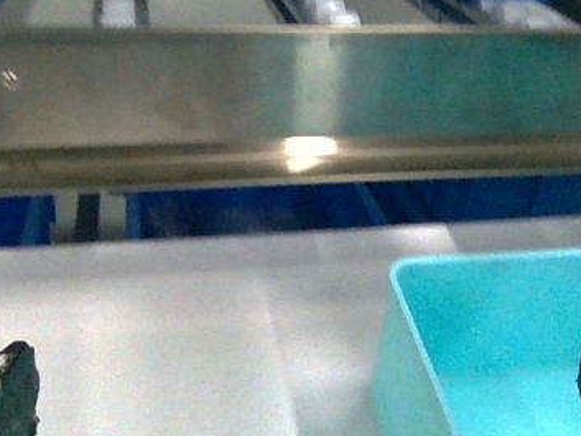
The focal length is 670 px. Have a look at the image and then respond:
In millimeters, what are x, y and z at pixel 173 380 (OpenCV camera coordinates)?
(-70, 98, 396)

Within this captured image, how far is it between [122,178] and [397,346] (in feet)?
0.62

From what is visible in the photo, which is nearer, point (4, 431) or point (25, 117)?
point (4, 431)

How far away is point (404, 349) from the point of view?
1.042ft

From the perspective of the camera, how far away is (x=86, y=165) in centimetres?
38.7

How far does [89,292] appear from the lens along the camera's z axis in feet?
1.45

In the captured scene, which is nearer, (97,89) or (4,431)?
(4,431)

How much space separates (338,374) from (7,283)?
0.23 m

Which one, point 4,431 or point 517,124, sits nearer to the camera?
point 4,431

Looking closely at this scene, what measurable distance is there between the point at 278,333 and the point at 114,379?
10.6 centimetres

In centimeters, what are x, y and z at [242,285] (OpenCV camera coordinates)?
(-3.3, 4.6, 45.8)

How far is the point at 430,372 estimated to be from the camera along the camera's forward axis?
0.947 feet

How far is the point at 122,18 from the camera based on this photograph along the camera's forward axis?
17.20 inches

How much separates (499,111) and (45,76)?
273 millimetres

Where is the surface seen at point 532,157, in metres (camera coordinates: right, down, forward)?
(0.160, -0.041, 0.448)

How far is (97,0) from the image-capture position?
461mm

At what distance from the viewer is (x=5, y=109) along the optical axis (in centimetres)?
35.3

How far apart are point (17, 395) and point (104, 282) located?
1.220 feet

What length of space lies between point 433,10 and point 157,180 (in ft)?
0.94

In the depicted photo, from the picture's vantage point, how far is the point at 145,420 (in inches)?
14.71

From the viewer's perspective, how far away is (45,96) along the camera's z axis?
355 mm
